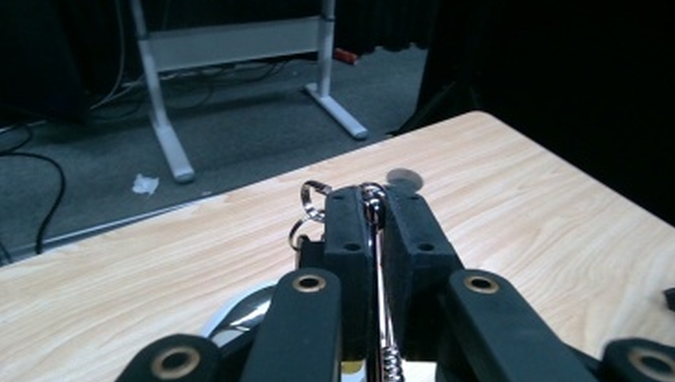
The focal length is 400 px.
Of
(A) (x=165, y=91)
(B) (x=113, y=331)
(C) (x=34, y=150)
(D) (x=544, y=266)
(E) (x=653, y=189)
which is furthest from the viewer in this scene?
(A) (x=165, y=91)

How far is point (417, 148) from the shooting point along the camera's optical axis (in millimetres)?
590

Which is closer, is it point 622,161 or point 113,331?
point 113,331

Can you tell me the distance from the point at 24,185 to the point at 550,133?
1.678 meters

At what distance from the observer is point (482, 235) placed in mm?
470

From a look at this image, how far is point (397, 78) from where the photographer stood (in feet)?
7.222

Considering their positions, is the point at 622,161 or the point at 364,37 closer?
the point at 622,161

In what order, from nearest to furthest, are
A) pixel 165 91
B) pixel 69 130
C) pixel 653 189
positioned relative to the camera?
pixel 653 189 < pixel 69 130 < pixel 165 91

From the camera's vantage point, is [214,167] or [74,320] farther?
[214,167]

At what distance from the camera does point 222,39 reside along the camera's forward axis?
1522 millimetres

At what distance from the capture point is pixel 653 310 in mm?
413

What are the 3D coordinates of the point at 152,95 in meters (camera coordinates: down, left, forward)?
(-0.353, 0.683, 1.467)

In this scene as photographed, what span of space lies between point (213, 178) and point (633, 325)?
1285 millimetres

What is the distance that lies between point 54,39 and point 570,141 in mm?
1594

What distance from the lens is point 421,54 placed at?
8.130 feet

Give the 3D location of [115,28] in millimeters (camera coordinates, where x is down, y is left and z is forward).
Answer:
(-631, 864, 1545)

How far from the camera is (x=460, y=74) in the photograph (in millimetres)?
1463

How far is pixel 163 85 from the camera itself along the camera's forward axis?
185.9 centimetres

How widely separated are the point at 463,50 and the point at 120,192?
4.185 feet

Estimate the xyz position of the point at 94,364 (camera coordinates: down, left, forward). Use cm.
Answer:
(14.1, 19.7, 31.7)

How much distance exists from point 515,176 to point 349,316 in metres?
0.543

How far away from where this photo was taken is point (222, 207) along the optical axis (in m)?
0.462

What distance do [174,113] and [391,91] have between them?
106.1cm
